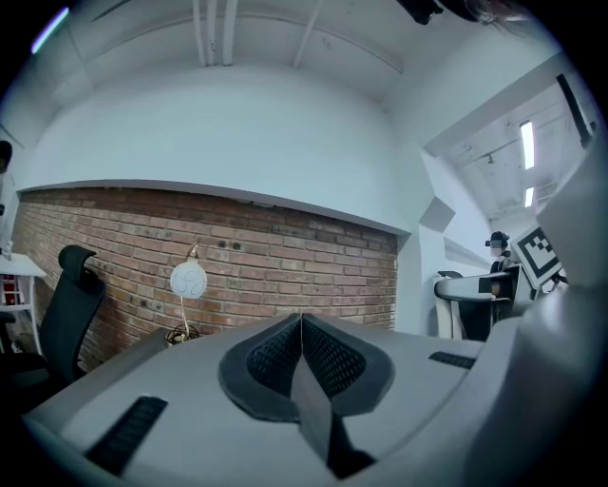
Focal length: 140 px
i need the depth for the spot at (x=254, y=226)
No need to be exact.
0.69 m
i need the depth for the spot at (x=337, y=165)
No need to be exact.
0.75 m
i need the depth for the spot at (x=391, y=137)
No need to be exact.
1.05 m
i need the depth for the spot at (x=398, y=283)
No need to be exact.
0.90 m
